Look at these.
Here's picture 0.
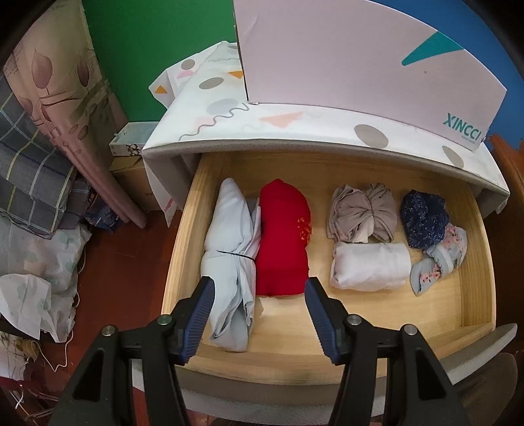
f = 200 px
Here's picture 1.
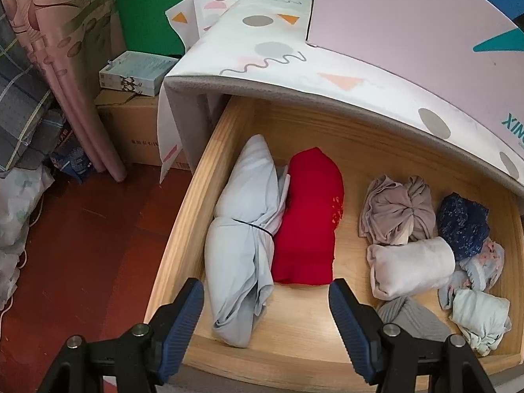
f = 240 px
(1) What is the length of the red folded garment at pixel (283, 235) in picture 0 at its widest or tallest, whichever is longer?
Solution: That's around 12.3 cm.
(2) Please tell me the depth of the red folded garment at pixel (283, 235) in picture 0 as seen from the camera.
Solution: 20.6 cm.
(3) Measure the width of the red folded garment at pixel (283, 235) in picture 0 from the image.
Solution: Looks like 5.3 cm.
